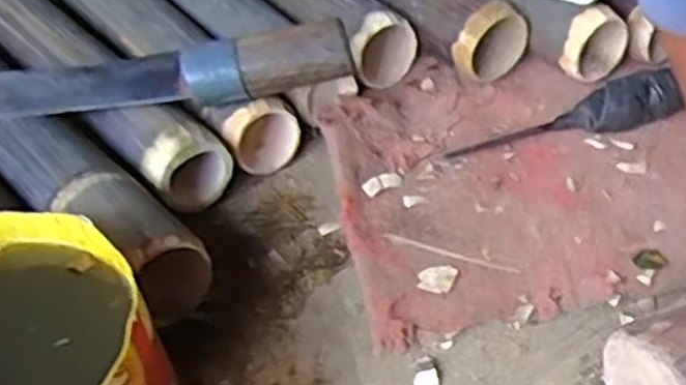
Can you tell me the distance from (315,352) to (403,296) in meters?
0.062

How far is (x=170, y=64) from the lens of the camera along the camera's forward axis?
555 millimetres

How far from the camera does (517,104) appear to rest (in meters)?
0.627

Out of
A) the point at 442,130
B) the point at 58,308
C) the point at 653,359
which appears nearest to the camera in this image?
the point at 653,359

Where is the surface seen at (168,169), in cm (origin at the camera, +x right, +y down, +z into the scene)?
(-10.7, -1.4, 53.4)

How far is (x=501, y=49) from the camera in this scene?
24.37 inches

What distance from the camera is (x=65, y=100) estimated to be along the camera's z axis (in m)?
0.563

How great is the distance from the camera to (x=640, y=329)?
393 millimetres

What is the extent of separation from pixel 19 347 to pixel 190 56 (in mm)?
225

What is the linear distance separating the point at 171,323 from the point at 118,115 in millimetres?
152

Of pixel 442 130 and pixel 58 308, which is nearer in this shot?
pixel 58 308

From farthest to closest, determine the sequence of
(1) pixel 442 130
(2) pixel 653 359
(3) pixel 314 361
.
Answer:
1. (1) pixel 442 130
2. (3) pixel 314 361
3. (2) pixel 653 359

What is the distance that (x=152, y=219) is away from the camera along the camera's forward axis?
488mm

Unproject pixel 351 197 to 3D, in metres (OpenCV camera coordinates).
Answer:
(0.007, 0.004, 0.553)

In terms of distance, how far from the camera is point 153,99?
0.556 metres

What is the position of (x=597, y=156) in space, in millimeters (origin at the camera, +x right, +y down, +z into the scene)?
(182, -26, 572)

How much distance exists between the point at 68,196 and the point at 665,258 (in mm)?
365

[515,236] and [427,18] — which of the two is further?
[427,18]

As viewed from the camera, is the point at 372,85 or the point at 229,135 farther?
the point at 372,85

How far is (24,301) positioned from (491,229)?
275 mm

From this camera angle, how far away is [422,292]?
1.622 ft

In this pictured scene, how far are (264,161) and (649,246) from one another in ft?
0.880

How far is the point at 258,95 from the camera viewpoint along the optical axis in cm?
55.5
